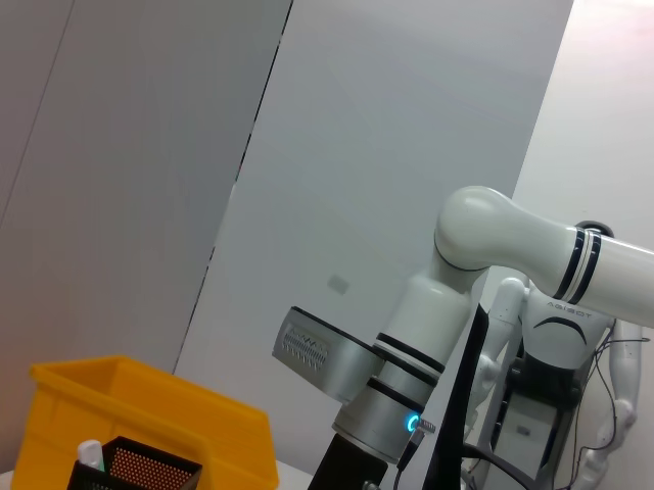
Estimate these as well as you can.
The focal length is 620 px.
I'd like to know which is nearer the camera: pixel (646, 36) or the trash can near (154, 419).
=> The trash can near (154, 419).
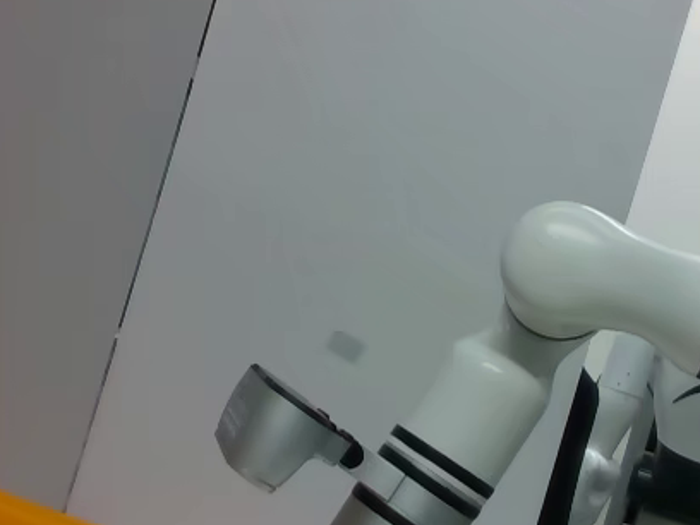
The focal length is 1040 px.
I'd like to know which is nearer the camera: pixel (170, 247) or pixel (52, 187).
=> Pixel (52, 187).
